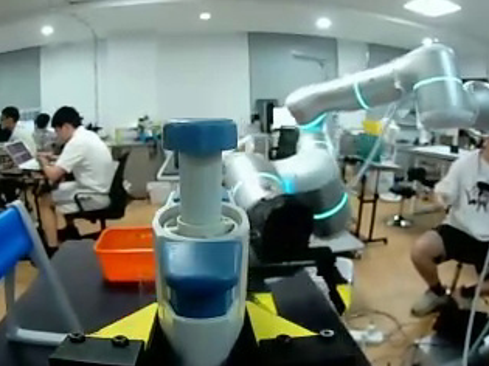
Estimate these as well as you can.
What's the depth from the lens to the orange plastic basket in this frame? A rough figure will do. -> 29 inches
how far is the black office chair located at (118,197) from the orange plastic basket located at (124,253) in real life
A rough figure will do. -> 75 inches
